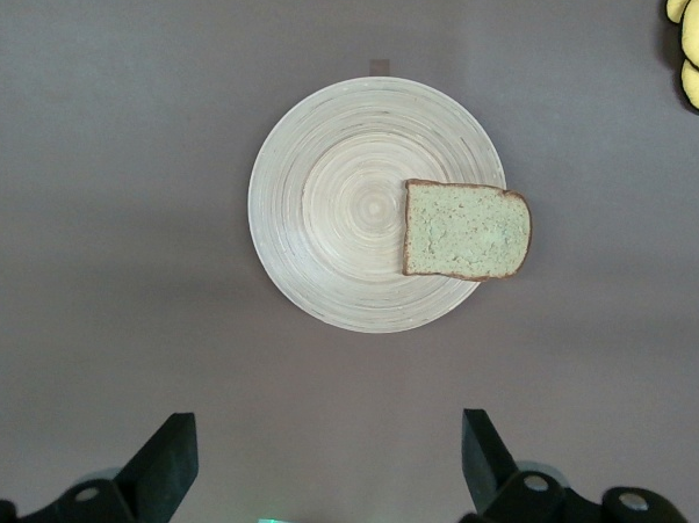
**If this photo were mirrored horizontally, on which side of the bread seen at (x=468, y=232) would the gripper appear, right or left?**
right

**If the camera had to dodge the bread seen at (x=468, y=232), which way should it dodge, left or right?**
left

